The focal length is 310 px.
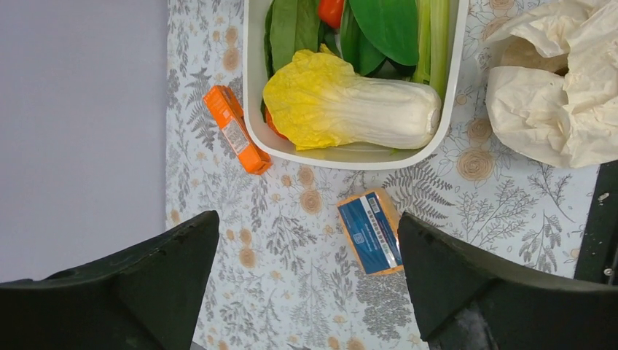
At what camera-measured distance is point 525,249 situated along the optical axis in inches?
14.08

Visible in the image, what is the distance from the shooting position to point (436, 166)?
1.302ft

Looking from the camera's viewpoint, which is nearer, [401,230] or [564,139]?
[401,230]

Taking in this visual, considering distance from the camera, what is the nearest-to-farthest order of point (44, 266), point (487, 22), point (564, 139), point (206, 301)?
point (564, 139) < point (487, 22) < point (44, 266) < point (206, 301)

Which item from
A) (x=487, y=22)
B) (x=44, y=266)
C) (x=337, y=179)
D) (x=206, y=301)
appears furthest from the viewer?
(x=206, y=301)

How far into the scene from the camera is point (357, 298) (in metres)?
0.474

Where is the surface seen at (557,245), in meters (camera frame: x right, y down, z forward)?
(0.273, 0.074, 0.342)

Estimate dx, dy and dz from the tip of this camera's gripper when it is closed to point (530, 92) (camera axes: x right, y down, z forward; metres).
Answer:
(0.177, -0.087, 0.098)

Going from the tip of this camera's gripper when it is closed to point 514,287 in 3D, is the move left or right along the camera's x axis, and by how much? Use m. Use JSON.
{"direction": "right", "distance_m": 0.044}

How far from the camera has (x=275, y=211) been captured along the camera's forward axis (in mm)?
535

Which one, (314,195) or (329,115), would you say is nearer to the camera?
(329,115)

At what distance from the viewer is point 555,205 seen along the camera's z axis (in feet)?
1.112

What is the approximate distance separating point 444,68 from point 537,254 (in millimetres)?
238

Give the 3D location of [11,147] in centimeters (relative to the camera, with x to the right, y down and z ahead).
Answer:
(-45.1, -4.6, 46.8)

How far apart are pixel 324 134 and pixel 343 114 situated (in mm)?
39

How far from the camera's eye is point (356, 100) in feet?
1.134

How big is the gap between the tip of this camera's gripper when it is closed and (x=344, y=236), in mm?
337

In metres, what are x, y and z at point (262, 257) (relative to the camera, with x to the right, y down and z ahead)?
(-0.086, 0.142, 0.562)

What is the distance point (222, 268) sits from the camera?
0.619 m

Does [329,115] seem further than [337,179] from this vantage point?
No

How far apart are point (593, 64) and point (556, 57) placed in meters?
0.024

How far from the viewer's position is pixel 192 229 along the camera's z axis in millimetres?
117

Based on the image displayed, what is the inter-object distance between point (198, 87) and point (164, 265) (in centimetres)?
57.0

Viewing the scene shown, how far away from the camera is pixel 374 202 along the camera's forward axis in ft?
1.337

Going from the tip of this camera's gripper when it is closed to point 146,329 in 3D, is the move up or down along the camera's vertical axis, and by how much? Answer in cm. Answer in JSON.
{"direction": "down", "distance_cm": 2.3}

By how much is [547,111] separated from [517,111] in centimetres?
2.0

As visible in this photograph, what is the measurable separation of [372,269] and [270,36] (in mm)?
340
